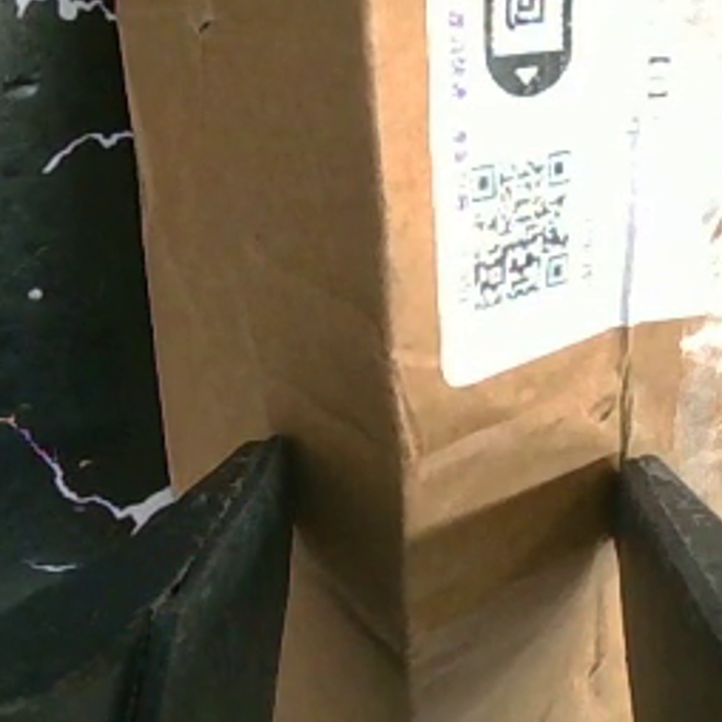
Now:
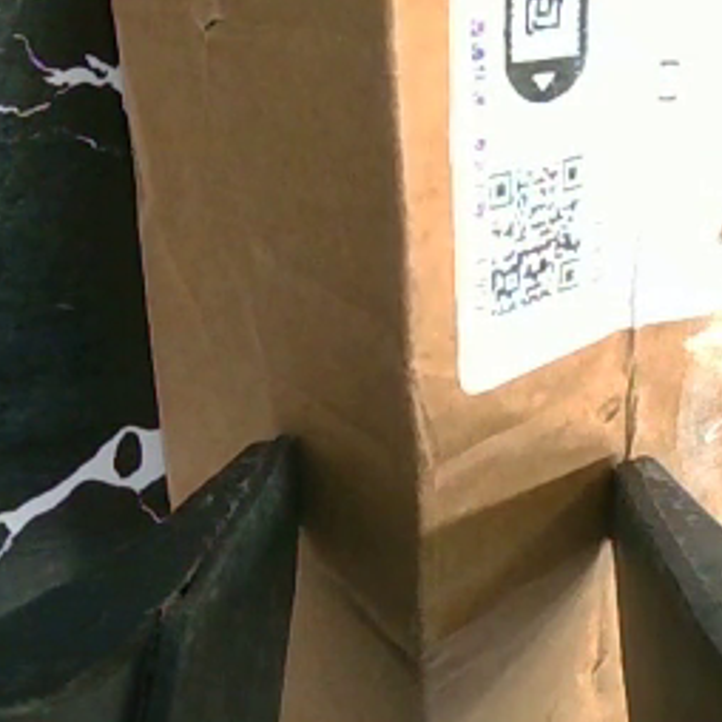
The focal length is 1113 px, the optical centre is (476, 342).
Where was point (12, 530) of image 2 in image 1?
[138, 522]
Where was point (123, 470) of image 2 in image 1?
hidden
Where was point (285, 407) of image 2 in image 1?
moved
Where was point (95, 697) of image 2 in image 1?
on the gripper
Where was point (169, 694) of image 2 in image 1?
on the gripper
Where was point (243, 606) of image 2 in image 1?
on the gripper
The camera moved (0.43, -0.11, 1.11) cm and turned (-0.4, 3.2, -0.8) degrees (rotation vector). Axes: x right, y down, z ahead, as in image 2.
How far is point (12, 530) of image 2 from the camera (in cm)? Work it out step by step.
Same point in image 1: (138, 522)
Lens distortion: small
Without the rotation = (138, 522) rotated by (0.4, -3.2, 0.8) degrees = (67, 512)
Parallax in x = 67 − 12 = 55 px
Pixels from centre = 67 − 476 = -409 px
Depth = (focal length × move right − pixels from centre × move ahead) ÷ parallax = (1113 × 0.43 − (-409) × 1.11) ÷ 55 = (478.59 − (-453.99)) ÷ 55 = 932.58 ÷ 55 = 17.0 cm
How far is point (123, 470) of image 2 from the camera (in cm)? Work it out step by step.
Same point in image 1: hidden, so can't triangulate
Depth by eye ≈ 17.3 cm
